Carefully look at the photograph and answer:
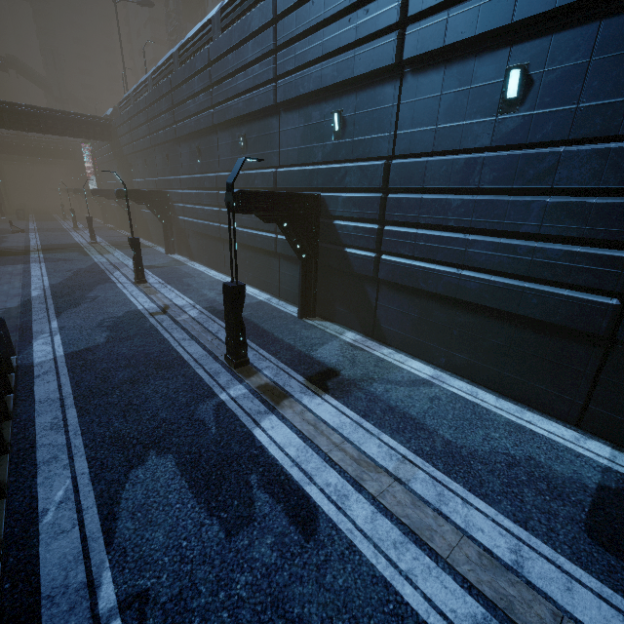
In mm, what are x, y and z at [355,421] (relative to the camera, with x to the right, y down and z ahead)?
(992, 2509, 7137)

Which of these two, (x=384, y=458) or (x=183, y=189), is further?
(x=183, y=189)

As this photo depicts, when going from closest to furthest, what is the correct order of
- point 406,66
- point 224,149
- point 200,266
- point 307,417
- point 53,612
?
1. point 53,612
2. point 307,417
3. point 406,66
4. point 224,149
5. point 200,266

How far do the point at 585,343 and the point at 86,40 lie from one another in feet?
363

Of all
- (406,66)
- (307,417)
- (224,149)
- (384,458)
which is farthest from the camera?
(224,149)

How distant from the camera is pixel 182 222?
23422 mm

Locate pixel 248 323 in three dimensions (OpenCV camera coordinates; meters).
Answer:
(-2.55, 0.45, 12.45)

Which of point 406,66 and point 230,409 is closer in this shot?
point 230,409

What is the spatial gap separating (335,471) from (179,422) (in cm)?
357

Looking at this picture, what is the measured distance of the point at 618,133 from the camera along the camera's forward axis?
19.0 feet

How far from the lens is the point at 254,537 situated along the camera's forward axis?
4625 millimetres

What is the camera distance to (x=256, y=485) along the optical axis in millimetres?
5473

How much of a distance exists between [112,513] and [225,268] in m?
16.2

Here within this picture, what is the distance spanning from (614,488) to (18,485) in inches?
414

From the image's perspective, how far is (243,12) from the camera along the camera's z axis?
1399 centimetres

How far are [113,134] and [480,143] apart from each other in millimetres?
40569

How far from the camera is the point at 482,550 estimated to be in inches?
179

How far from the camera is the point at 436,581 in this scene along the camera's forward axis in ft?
13.7

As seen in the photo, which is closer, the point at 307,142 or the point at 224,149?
the point at 307,142

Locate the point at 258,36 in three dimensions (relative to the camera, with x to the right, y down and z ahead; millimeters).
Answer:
(-2164, -11214, 12703)

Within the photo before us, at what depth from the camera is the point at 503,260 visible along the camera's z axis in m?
7.48

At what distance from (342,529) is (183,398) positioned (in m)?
4.83

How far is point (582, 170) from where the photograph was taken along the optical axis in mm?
6113
